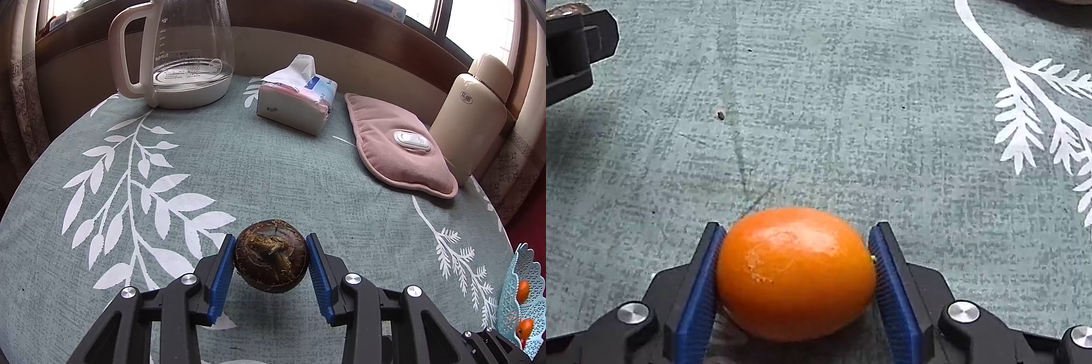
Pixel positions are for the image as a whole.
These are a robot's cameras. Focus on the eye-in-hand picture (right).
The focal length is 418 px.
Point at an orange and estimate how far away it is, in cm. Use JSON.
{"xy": [795, 276], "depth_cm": 9.3}
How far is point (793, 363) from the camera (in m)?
0.104
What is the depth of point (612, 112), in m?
0.167
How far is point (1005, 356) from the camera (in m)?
0.061
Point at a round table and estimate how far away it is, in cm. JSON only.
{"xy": [799, 66], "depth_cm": 17.6}
